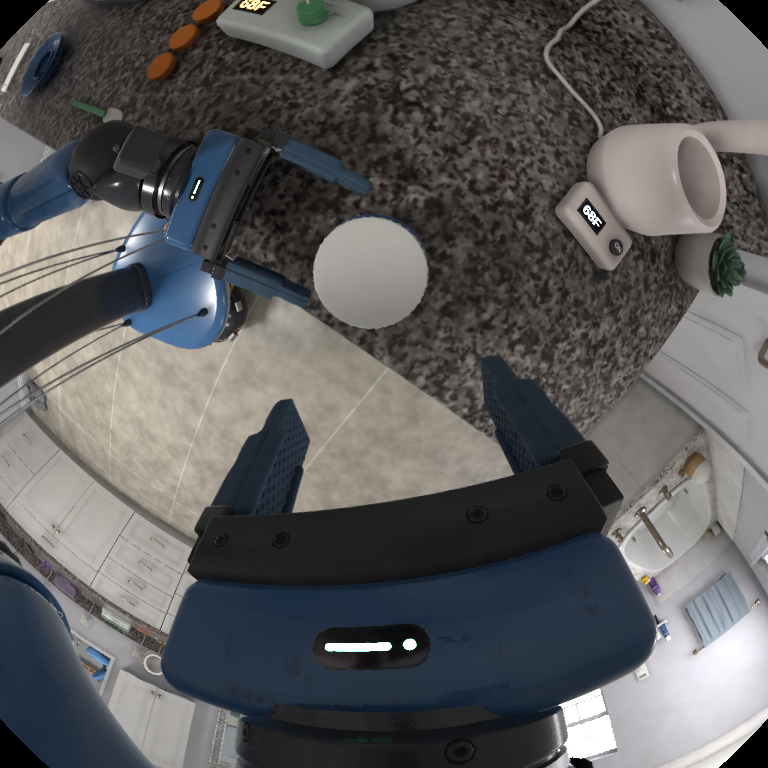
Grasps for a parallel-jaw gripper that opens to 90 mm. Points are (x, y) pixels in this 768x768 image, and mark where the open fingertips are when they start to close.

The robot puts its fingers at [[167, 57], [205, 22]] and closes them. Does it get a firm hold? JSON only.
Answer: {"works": false, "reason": "blocked"}

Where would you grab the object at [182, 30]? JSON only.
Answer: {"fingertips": [[170, 32], [202, 47]]}

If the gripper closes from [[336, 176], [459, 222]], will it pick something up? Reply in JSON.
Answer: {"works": false, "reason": "misses"}

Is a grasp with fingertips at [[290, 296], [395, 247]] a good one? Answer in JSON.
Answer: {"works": false, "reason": "finger_hits_object"}

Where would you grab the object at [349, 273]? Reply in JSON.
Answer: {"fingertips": [[311, 250], [432, 290]]}

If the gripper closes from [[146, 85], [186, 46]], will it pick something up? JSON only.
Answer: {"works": false, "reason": "blocked"}

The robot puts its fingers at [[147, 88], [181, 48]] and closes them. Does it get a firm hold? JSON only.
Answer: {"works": false, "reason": "blocked"}

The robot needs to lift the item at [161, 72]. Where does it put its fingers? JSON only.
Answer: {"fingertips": [[138, 80], [192, 56]]}

